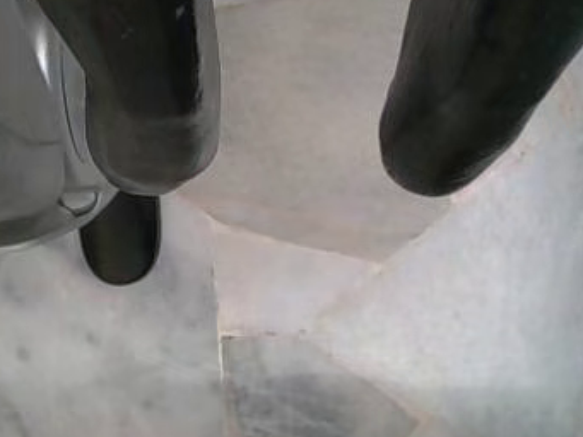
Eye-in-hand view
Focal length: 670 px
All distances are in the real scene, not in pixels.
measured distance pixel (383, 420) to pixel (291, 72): 32 centimeters
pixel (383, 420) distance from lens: 62 centimeters
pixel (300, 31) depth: 60 centimeters
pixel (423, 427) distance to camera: 62 centimeters
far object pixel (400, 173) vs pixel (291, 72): pixel (291, 72)
